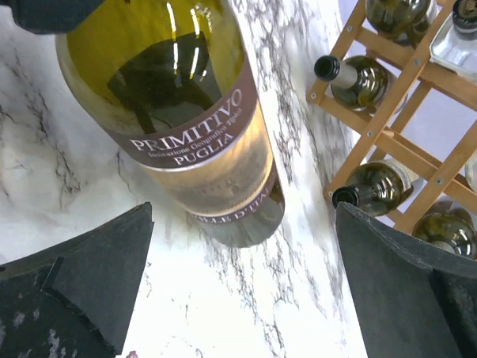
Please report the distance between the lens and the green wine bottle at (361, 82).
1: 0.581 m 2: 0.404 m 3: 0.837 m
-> 2: 0.404 m
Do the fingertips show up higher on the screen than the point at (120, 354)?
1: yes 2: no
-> 1: yes
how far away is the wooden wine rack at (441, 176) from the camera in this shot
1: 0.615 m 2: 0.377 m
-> 2: 0.377 m
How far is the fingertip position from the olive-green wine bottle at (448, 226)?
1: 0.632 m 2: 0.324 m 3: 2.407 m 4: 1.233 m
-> 2: 0.324 m
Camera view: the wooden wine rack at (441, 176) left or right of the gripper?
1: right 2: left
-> 1: right
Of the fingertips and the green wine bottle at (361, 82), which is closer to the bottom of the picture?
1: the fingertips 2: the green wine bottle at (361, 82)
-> 1: the fingertips
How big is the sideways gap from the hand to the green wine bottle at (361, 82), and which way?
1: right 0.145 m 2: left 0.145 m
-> 1: right 0.145 m
